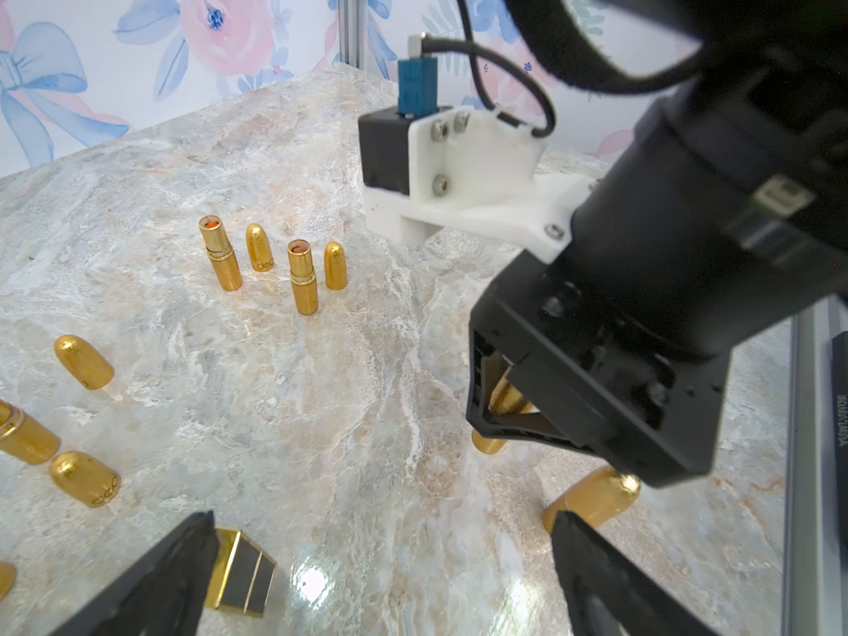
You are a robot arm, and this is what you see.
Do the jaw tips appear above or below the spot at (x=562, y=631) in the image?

above

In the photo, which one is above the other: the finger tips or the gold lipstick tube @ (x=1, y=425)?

the gold lipstick tube @ (x=1, y=425)

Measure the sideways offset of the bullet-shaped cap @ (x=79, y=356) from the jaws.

19.5 centimeters left

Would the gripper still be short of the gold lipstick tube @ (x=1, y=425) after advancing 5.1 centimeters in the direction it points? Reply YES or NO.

YES

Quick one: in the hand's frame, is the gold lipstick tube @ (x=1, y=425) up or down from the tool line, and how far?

4.1 centimeters down

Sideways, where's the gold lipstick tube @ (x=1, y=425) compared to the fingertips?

20.1 centimeters left

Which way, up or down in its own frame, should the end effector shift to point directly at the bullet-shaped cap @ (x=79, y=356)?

down

